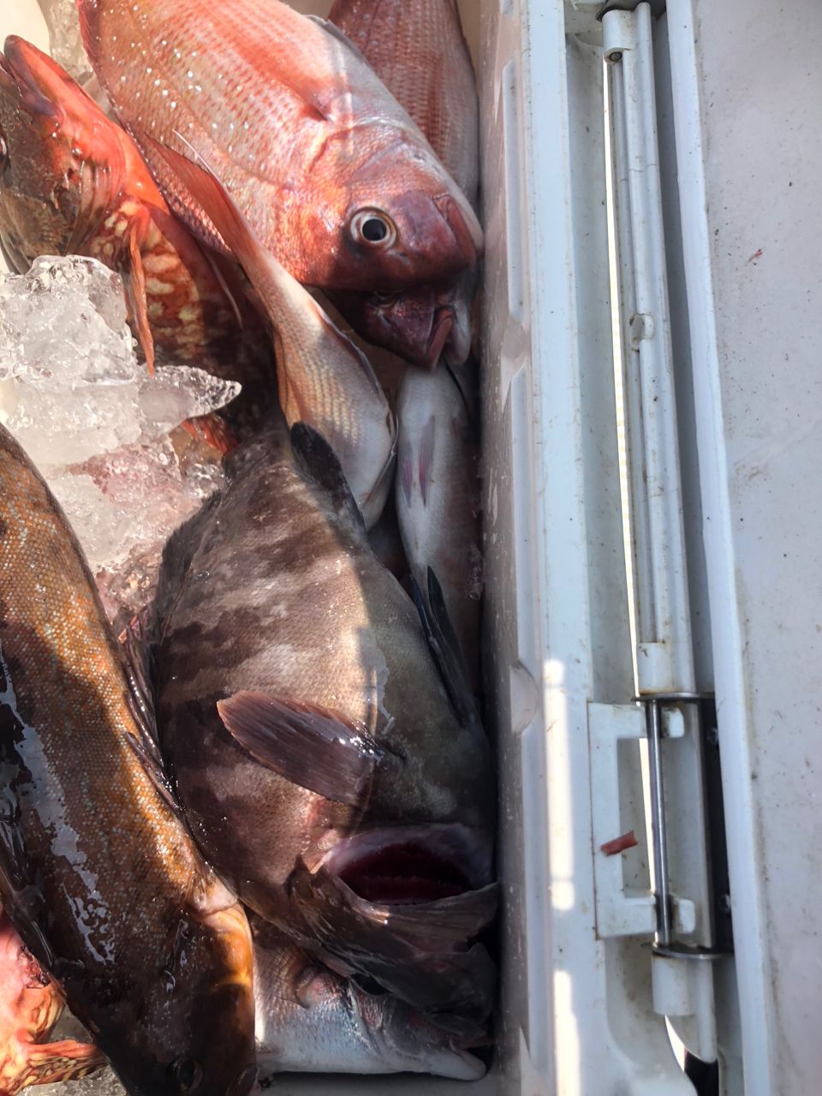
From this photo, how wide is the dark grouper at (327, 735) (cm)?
16.6cm
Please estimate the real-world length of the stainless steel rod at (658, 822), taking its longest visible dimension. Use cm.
11.3cm
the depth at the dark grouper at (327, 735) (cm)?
51.9cm
